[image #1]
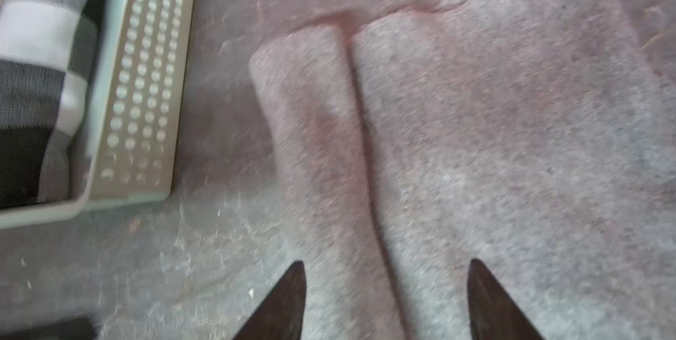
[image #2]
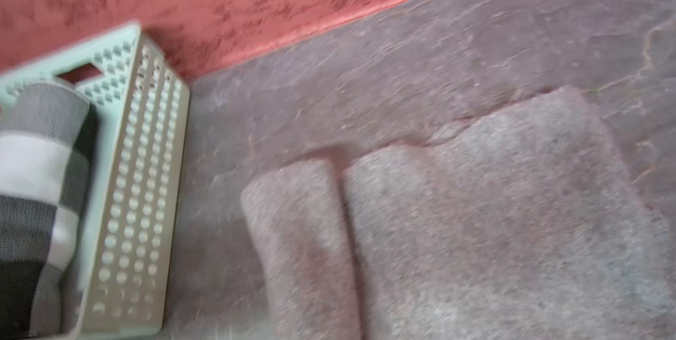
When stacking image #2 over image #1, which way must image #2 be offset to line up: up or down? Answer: up
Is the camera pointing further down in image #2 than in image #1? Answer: no
